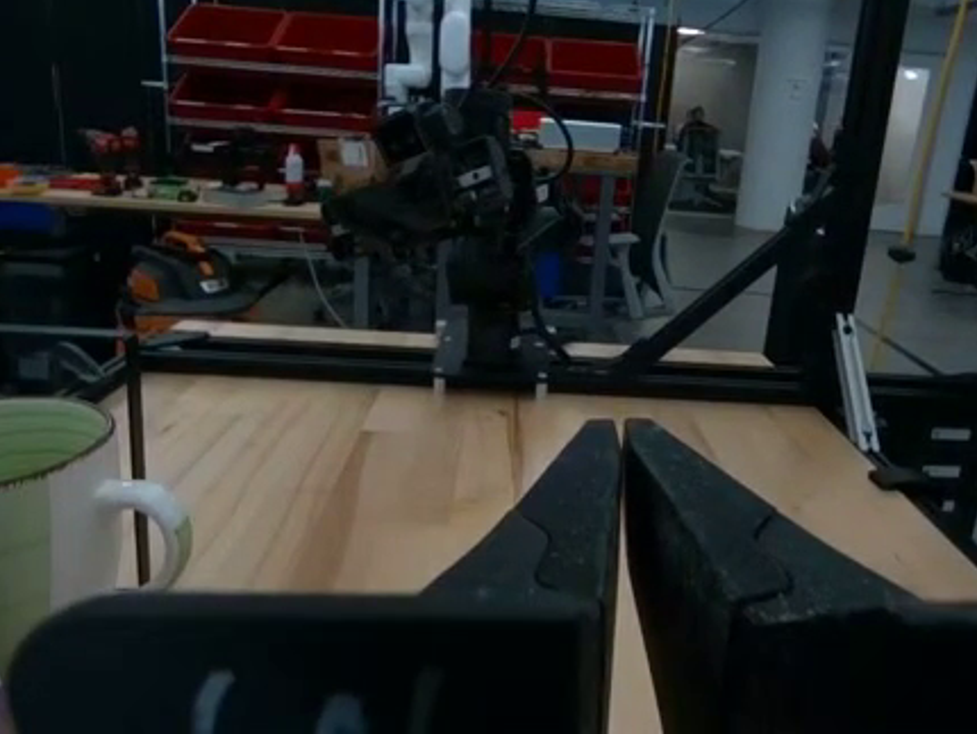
Check whether the green mug sits less than 0.6 m away from the jaw tips. (yes/no)
=> Yes
